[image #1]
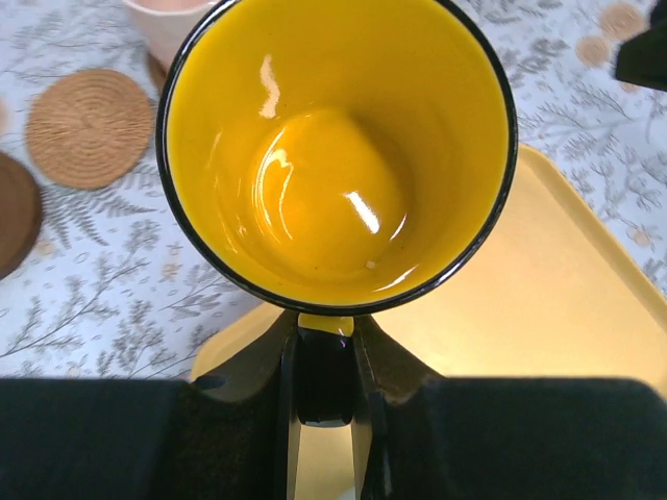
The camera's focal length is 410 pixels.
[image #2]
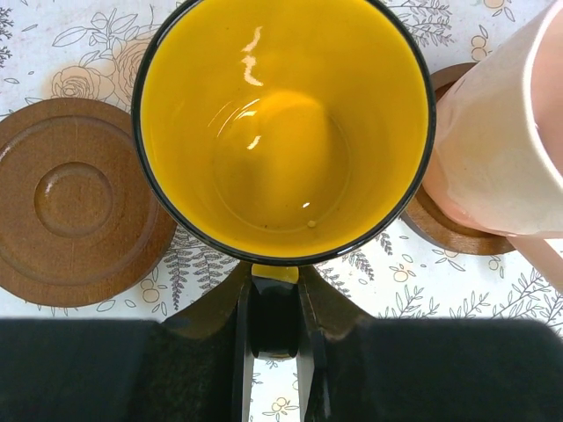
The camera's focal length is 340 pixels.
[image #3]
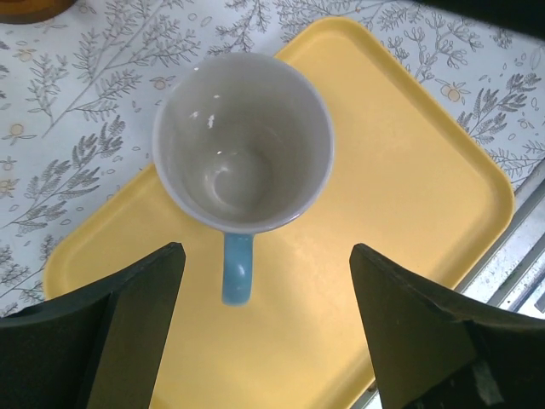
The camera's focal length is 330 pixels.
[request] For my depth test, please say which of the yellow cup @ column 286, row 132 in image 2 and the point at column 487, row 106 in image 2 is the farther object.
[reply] the yellow cup @ column 286, row 132 in image 2
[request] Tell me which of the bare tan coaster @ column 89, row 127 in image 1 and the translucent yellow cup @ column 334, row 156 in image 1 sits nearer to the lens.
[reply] the translucent yellow cup
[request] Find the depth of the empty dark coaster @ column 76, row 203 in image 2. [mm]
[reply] 180 millimetres
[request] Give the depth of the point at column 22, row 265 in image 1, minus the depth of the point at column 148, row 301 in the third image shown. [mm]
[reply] 186 millimetres
